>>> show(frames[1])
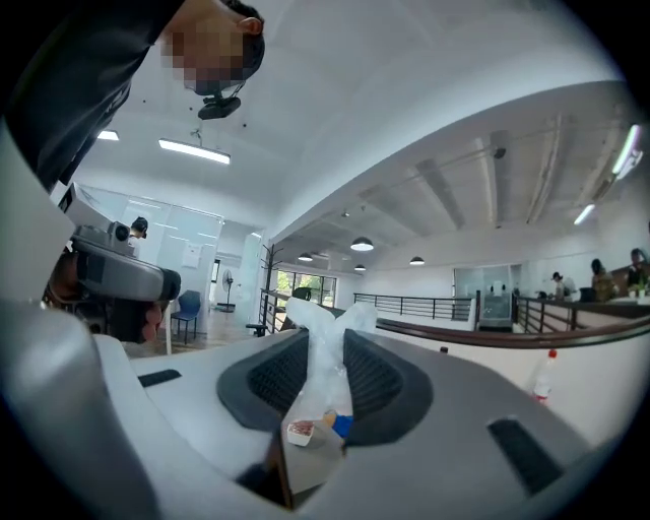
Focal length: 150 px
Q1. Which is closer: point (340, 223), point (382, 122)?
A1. Point (382, 122).

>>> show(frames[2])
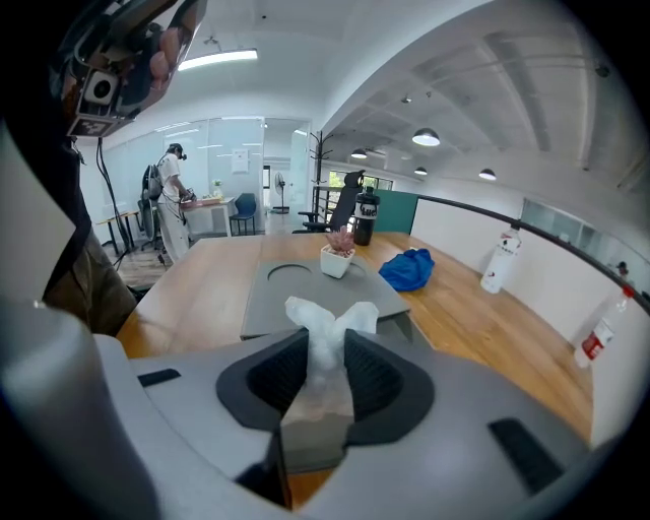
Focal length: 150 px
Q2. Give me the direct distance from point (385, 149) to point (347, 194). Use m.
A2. 5.47 meters.

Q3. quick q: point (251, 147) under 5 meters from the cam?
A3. Yes.

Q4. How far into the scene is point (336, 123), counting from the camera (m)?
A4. 2.22 meters.

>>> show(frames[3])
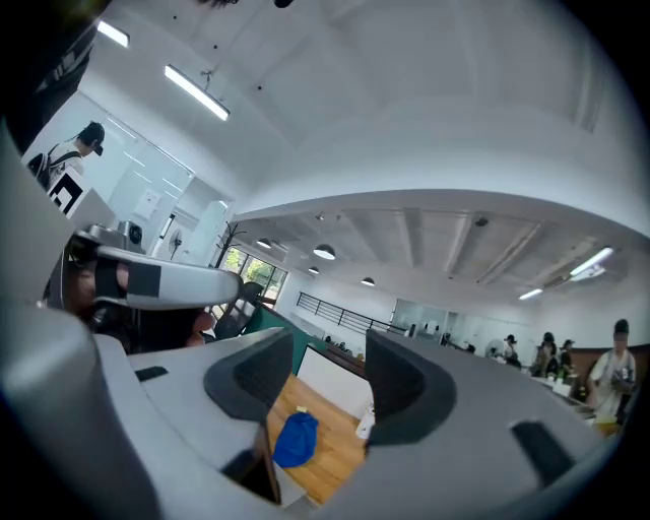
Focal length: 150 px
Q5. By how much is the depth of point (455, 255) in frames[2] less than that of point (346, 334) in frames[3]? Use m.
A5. 6.02 meters.

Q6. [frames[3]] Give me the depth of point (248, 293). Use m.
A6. 1.39 meters.

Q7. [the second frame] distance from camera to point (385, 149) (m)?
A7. 5.03 meters.

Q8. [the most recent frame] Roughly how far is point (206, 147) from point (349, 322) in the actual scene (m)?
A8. 7.86 meters.

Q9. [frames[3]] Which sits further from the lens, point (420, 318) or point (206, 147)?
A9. Point (420, 318).

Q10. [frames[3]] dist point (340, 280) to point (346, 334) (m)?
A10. 2.61 meters.

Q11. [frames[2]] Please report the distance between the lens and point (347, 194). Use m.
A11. 1.47 meters.

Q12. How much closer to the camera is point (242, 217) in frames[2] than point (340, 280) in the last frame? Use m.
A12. 5.19 meters.

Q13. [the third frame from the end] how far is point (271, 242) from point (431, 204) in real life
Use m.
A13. 4.52 meters.

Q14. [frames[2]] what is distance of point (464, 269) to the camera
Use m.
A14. 0.45 meters.

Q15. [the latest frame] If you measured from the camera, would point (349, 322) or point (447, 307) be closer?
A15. Point (447, 307).

